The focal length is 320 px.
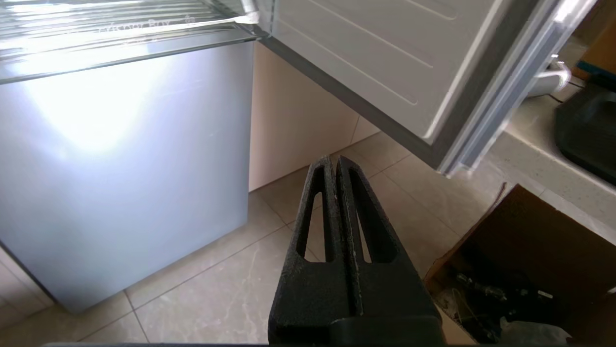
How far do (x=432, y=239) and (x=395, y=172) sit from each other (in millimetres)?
393

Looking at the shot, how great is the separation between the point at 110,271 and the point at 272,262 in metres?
0.519

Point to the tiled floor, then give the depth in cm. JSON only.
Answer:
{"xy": [227, 293], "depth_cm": 109.6}

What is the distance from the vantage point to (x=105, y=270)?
925 millimetres

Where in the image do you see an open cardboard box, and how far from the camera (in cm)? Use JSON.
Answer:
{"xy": [528, 264], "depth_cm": 118.2}

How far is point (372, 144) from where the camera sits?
68.83 inches

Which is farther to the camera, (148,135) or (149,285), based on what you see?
(149,285)

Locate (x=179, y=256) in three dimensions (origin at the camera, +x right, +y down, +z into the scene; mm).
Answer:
(-444, 284, 1109)

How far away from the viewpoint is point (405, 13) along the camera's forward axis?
38.5 centimetres

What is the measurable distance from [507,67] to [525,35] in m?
0.033

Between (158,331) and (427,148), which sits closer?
(427,148)

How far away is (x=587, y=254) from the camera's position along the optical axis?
40.67 inches

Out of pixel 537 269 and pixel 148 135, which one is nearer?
pixel 148 135

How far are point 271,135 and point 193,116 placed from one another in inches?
15.92

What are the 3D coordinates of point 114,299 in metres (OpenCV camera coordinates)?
(-0.622, 0.404, 1.031)

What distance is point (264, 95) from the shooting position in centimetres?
101.5

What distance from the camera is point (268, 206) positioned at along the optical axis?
1.356m

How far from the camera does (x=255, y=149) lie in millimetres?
1159

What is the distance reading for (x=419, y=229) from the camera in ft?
4.640
